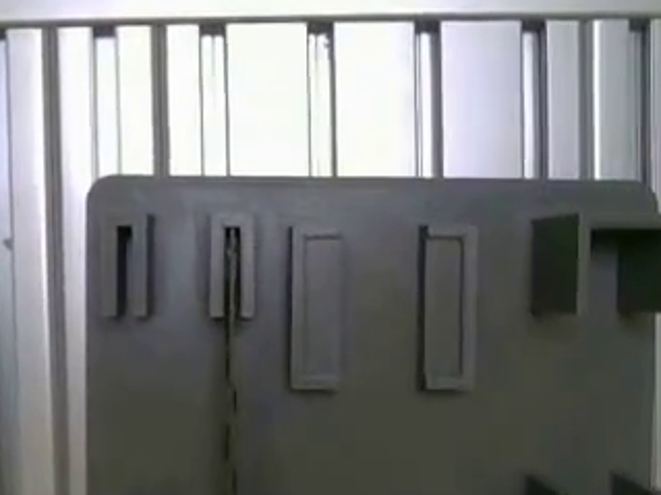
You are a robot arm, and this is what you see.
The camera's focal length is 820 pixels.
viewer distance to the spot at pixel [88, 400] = 28 centimeters.
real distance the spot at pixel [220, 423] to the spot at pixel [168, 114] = 11 centimeters.
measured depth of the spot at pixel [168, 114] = 30 centimeters.
